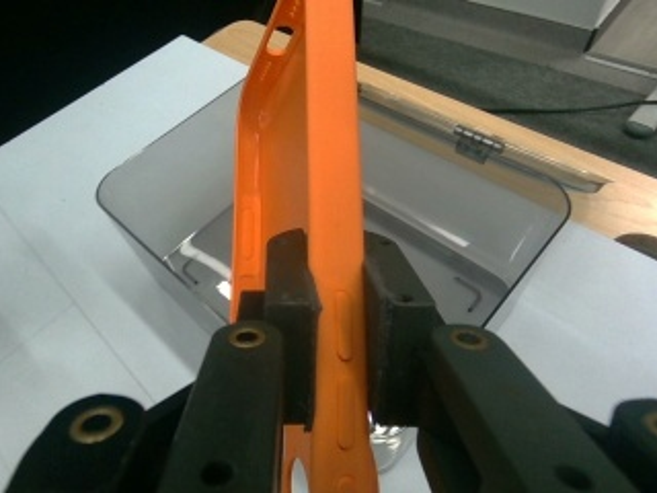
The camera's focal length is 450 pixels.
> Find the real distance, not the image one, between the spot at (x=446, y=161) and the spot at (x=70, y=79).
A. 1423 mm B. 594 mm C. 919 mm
B. 594 mm
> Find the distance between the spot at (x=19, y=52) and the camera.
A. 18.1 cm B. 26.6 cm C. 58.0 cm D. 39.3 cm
C. 58.0 cm
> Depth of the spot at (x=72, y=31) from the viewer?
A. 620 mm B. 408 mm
A. 620 mm
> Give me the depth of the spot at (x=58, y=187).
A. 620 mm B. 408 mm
B. 408 mm
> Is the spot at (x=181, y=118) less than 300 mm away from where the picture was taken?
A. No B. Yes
A. No
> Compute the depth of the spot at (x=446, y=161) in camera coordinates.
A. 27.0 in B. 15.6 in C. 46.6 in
B. 15.6 in
